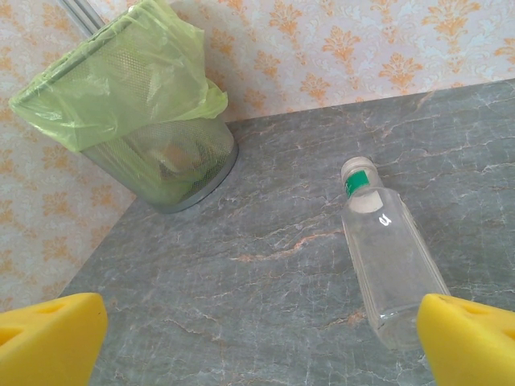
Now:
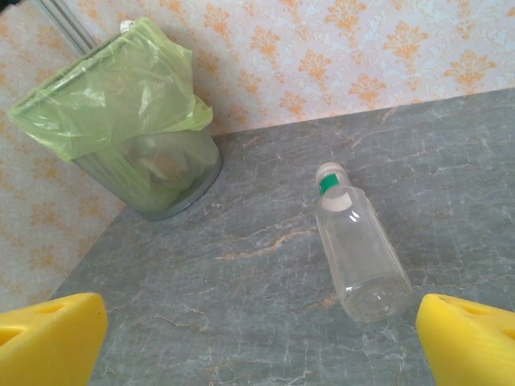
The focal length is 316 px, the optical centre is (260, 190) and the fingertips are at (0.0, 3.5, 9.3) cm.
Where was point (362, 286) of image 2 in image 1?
[400, 313]
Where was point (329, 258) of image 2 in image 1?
[357, 268]
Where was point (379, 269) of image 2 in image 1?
[417, 286]
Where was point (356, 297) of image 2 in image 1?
[392, 323]
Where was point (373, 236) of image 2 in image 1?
[409, 245]
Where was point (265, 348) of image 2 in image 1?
[284, 367]
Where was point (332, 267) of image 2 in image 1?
[361, 279]
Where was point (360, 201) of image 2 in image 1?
[394, 206]
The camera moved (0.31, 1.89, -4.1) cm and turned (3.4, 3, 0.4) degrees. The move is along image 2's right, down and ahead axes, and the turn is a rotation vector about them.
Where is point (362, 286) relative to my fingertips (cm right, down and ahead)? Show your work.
In image 1: (400, 313)
Lens distortion: small
With the camera's turn undone = (400, 313) rotated by (-3.4, -3, -0.4) degrees = (385, 331)
Shift in y = 331 − 286 = 45 px
Pixels from centre = 331 − 190 = 141 px
Depth = (focal length × move down − pixels from centre × move ahead) ÷ shift = (316 × 1.89 − 141 × (-4.1)) ÷ 45 = (597.24 − (-578.1)) ÷ 45 = 1175.34 ÷ 45 = 26.1 cm
Right of the camera = (x − centre x) × depth ÷ focal length = (362 − 260) × 26.1 ÷ 316 = 8.4 cm
Down from the camera = (y − centre y) × depth ÷ focal length = (286 − 190) × 26.1 ÷ 316 = 7.9 cm
Offset = (right, down, depth) − fingertips = (8.4, 7.9, 26.1) − (0.0, 3.5, 9.3) = (8.4, 4.4, 16.8) cm
Would the fingertips close on that exact spot? no
